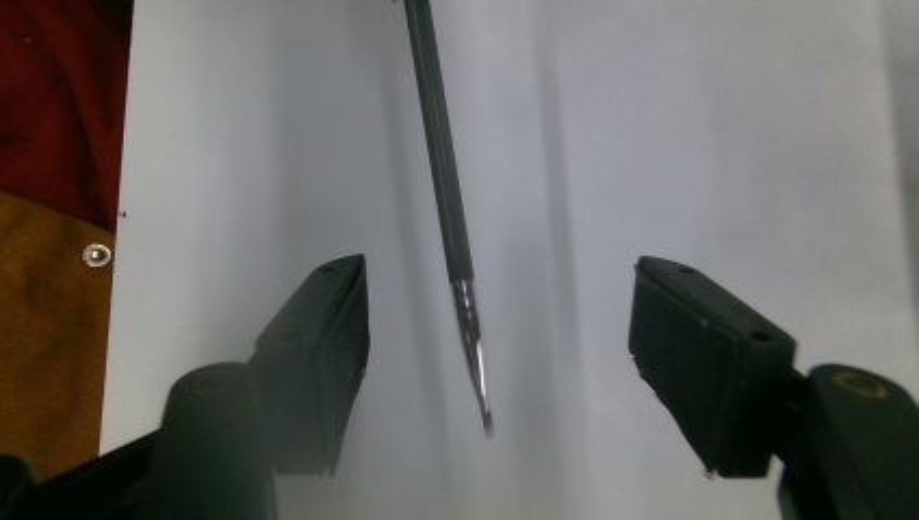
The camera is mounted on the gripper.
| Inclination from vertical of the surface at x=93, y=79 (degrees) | 61 |
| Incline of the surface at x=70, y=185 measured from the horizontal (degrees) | 30 |
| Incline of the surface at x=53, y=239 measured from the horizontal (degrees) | 45 |
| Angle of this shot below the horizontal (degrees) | 86 |
